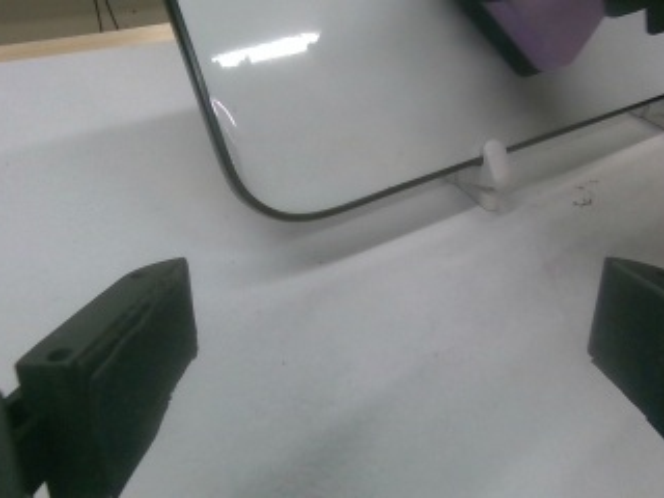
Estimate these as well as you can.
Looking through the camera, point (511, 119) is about 8.8 inches away.
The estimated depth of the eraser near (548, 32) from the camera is 7.7 inches.
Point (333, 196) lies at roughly 7.5 inches from the camera.
